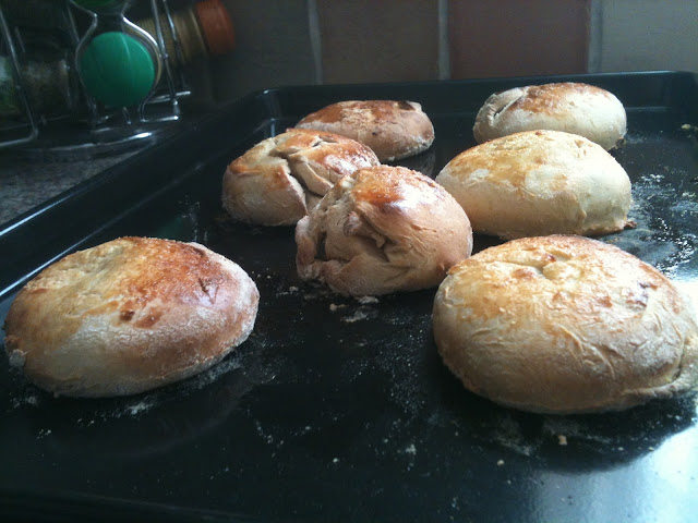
closest to lens, the jar lid at 117,69 or the split bread roll at 539,185: The split bread roll.
point 25,229 or point 370,404 farther away: Point 25,229.
camera-to-bread roll at 566,327 distance: 33.7 centimeters.
point 173,223 depth estimate: 48.3 centimeters.
point 426,272 depth from viewpoint: 40.4 centimeters.
